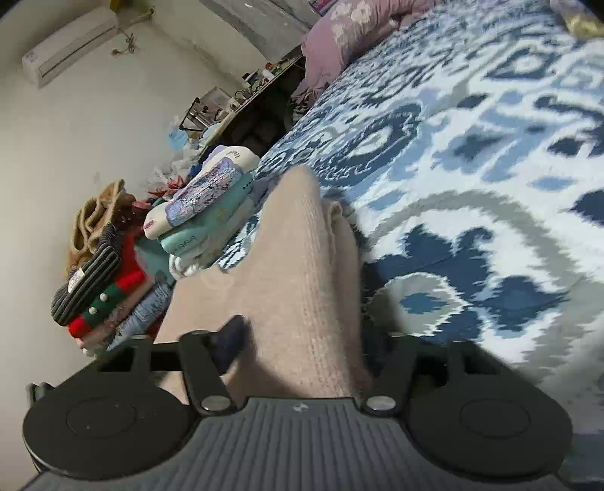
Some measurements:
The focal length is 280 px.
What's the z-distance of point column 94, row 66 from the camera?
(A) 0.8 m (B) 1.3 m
(B)
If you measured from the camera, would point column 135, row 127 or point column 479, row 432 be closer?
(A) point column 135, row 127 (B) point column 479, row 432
(B)
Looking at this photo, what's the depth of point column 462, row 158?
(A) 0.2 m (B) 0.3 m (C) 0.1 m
(A)
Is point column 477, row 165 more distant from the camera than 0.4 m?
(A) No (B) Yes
(A)
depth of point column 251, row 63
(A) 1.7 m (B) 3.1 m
(A)
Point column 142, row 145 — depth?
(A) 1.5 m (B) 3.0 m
(A)
